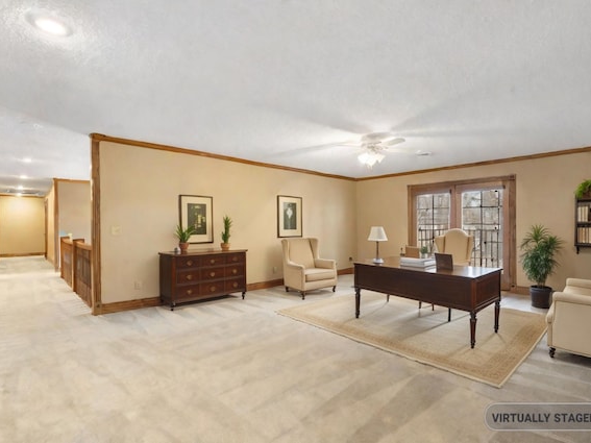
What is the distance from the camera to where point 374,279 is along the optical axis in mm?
4107

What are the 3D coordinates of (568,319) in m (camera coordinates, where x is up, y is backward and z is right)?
(-0.87, -2.98, 2.41)

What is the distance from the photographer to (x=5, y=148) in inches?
193

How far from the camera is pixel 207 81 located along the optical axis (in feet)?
8.86

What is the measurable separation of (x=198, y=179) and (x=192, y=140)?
2.94 ft

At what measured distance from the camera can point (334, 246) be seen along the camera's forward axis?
25.0ft

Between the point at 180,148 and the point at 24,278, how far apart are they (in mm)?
5394

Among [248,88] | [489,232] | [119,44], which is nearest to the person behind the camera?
[119,44]

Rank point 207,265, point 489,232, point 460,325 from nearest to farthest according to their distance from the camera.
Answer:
point 460,325 → point 207,265 → point 489,232

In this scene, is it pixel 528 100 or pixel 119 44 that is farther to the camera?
pixel 528 100

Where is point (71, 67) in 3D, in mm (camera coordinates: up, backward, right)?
(1183, -2407, -1720)

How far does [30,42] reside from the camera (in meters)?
2.07

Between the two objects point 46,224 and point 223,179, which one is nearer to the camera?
point 223,179

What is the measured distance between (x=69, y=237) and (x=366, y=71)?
25.8 feet

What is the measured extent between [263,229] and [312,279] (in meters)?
1.42

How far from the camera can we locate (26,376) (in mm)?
2543

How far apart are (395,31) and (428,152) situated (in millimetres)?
3588

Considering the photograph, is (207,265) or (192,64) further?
(207,265)

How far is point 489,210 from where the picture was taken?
20.2 ft

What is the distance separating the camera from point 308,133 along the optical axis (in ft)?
13.9

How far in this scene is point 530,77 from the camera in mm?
2687

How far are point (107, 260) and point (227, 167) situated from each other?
2428mm

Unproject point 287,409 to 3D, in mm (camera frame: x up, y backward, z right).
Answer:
(-1259, -2173, -59)
